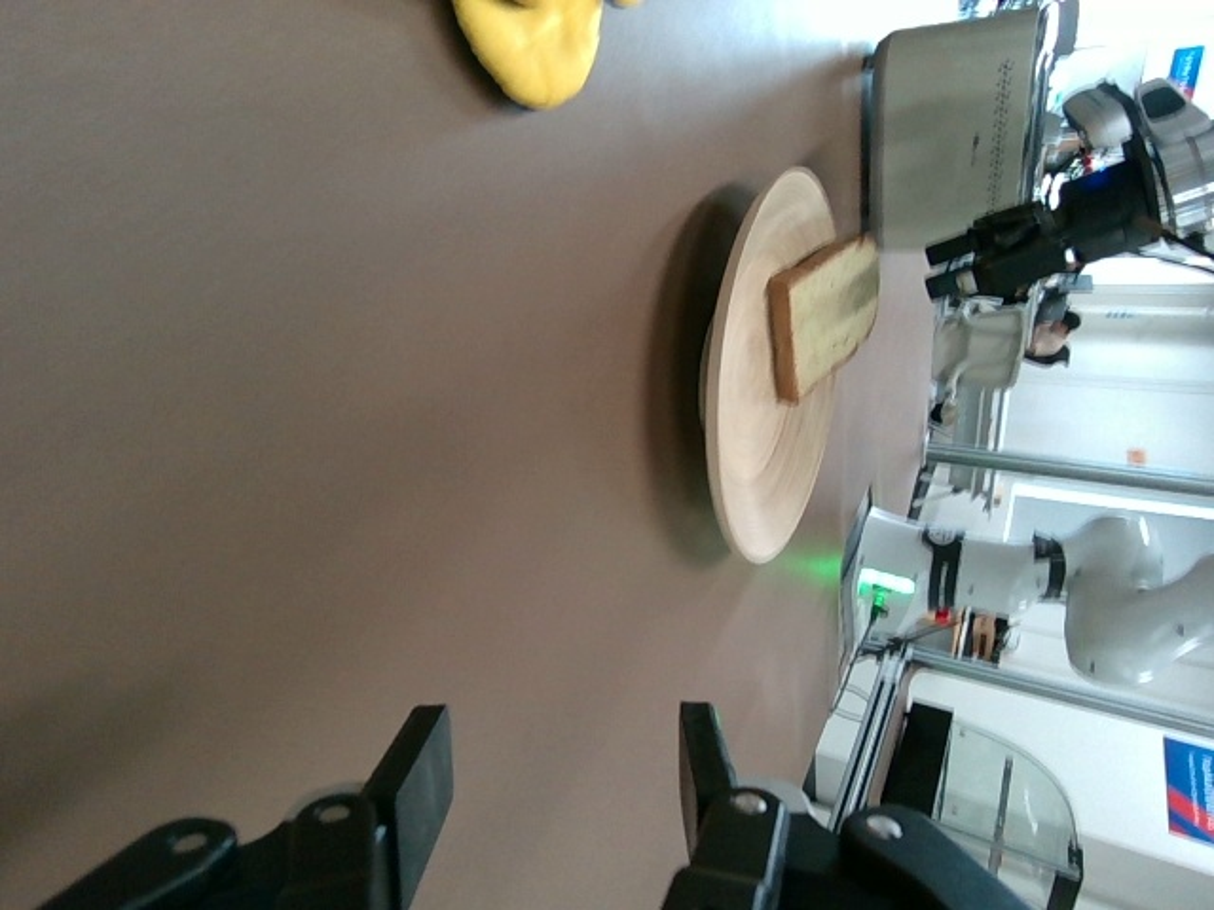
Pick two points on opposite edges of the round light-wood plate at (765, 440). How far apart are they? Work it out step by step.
Physical size ≈ 28.1 cm
Edges: (769, 188), (769, 560)
Size in the image = 560 − 188 = 372 px
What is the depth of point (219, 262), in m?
0.213
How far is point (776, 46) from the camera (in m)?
0.575
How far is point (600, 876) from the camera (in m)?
0.485
